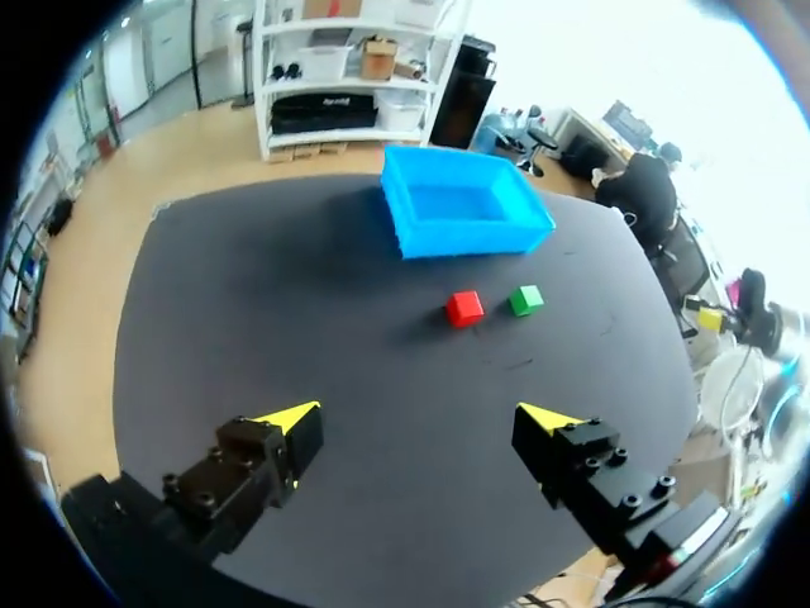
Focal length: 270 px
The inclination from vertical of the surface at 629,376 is 90°.
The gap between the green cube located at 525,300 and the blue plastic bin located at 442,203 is 0.064 m.
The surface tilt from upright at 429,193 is 87°.
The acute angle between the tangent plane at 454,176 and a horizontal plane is 84°.
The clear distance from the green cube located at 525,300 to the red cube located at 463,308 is 0.065 m.
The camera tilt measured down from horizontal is 60°.
